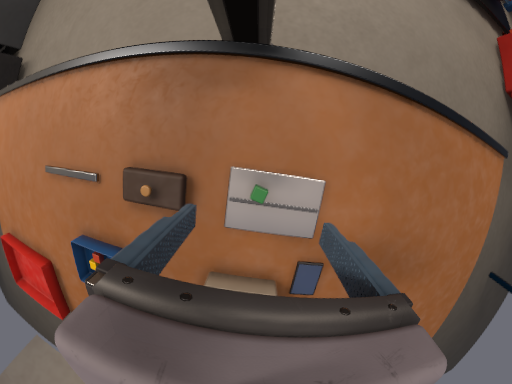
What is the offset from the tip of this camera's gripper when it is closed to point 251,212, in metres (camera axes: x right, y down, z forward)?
(-0.012, 0.005, 0.187)

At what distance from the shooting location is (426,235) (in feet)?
1.336

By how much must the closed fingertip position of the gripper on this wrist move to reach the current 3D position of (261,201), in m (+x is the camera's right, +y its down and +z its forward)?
(0.006, -0.017, 0.159)

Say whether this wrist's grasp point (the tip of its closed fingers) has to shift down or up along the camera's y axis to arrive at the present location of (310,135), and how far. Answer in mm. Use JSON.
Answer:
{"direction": "up", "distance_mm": 137}

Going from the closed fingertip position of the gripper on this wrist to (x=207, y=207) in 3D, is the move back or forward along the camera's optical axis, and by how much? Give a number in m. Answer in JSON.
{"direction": "forward", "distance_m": 0.192}

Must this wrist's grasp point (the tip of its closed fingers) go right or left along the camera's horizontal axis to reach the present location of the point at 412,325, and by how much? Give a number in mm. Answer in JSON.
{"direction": "right", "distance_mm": 57}

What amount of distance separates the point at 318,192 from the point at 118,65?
1.675 feet

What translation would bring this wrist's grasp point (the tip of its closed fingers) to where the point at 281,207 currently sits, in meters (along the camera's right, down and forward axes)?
(0.044, -0.004, 0.181)

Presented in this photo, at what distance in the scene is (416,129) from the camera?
353 millimetres

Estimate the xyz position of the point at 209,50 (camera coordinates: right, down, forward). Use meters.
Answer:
(-0.086, -0.262, 0.319)

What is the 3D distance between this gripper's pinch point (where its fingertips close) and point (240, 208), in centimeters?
18.8

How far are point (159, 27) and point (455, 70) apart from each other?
7.935 feet

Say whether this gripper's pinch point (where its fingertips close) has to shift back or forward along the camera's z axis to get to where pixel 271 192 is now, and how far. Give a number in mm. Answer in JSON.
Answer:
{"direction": "forward", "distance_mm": 178}

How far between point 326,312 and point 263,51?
391 millimetres

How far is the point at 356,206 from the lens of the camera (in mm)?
393

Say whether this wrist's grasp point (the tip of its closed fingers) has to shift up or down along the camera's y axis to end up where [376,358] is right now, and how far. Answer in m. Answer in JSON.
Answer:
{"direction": "down", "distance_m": 0.017}

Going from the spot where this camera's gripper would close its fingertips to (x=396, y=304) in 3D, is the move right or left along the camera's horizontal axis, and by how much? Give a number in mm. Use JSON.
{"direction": "right", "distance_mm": 57}

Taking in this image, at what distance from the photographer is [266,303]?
0.068 metres

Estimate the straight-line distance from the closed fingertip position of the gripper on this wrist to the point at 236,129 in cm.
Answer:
22.0

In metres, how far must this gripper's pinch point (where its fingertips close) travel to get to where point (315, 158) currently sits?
0.221
